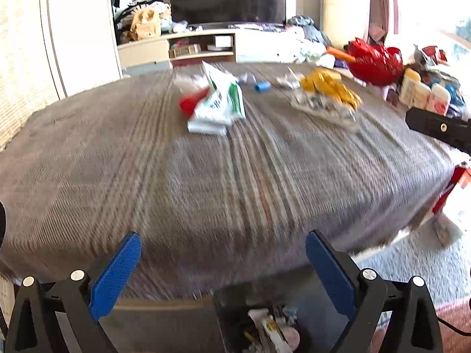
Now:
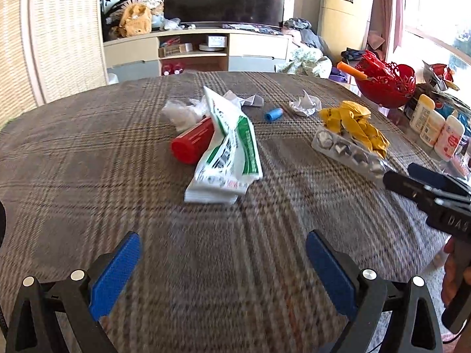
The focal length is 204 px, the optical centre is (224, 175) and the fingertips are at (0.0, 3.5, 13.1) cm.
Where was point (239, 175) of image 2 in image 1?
[227, 114]
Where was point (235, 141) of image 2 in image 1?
[225, 96]
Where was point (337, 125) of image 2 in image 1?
[312, 88]
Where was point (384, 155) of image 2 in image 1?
[355, 107]
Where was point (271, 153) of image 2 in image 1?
[256, 108]
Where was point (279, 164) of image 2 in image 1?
[262, 114]
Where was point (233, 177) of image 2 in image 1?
[222, 116]
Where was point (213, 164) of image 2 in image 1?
[208, 106]
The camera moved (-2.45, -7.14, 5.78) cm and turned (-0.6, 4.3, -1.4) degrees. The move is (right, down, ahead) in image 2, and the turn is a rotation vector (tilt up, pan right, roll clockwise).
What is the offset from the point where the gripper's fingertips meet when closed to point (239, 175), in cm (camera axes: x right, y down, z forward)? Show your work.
In image 1: (227, 114)
Lens distortion: small
Corrected for the turn = (227, 114) rotated by (0.6, -4.3, 1.4) degrees = (213, 111)
Shift in y = 111 - 175 = -64 px
Pixels from centre = 111 - 175 = -64 px
Depth = (focal length × move down - pixels from centre × move ahead) / shift = (204 × (-7.14) - (-64) × 5.78) / (-64) = (-1456.56 - (-369.92)) / (-64) = -1086.64 / (-64) = 17.0 cm
Right of the camera = (x - centre x) × depth / focal length = (239 - 224) × 17.0 / 204 = 1.2 cm
Down from the camera = (y - centre y) × depth / focal length = (175 - 175) × 17.0 / 204 = 0.0 cm
From the fingertips = (right, down, depth) - fingertips = (1.2, 0.0, 17.0) - (0.0, 3.5, 13.1) = (1.2, -3.5, 3.9) cm
Between the fingers? no
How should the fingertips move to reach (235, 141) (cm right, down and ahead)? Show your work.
In image 1: (225, 96)
Lens distortion: too large to triangulate
Depth ≈ 18.4 cm
Right of the camera = (x - centre x) × depth / focal length = (235 - 224) × 18.4 / 204 = 1.0 cm
Down from the camera = (y - centre y) × depth / focal length = (141 - 175) × 18.4 / 204 = -3.1 cm
From the fingertips = (right, down, depth) - fingertips = (1.0, -3.1, 18.4) - (0.0, 3.5, 13.1) = (1.0, -6.6, 5.3) cm
Between the fingers? no
